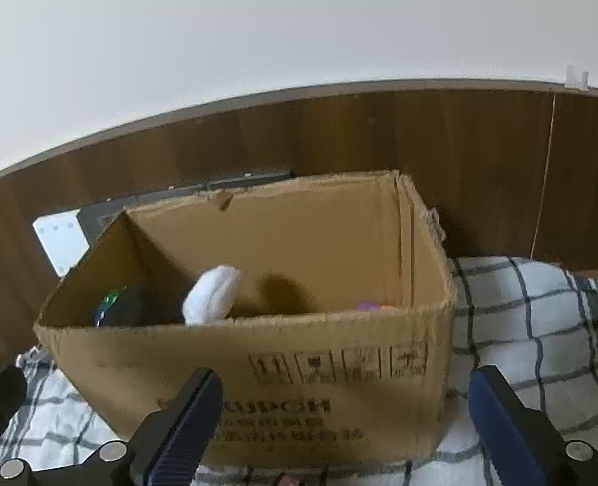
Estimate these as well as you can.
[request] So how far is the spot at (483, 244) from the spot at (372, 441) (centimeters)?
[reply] 24.6 centimeters or so.
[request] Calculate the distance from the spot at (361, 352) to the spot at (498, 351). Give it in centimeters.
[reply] roughly 18.1 centimeters
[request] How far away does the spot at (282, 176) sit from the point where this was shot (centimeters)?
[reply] Estimated at 35.1 centimeters.
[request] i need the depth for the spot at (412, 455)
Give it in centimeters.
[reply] Maybe 22.4 centimeters.
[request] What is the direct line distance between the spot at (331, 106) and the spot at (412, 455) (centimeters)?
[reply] Estimated: 27.7 centimeters.
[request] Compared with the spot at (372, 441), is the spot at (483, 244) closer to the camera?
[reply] No.
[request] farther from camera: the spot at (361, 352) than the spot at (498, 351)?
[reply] No.
